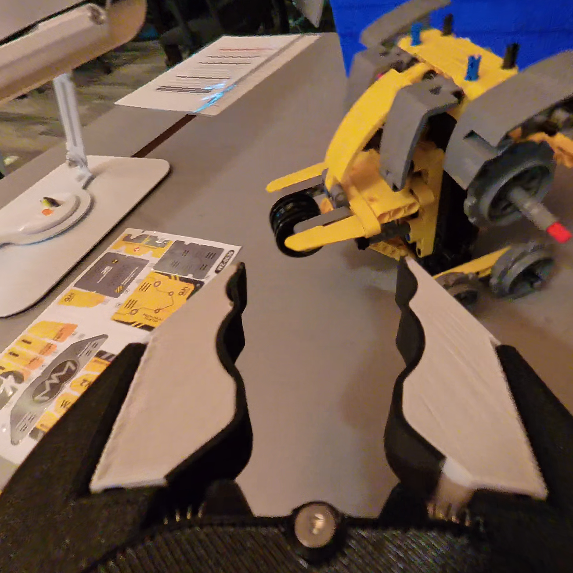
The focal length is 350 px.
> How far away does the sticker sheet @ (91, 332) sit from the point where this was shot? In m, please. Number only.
0.273
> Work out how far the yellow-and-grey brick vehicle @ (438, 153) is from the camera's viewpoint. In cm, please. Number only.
16.8
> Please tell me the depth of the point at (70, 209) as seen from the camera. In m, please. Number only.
0.377
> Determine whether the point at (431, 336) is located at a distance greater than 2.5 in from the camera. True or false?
True
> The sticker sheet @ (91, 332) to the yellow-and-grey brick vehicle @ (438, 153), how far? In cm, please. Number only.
25.8
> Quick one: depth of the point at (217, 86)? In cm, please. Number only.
55.6
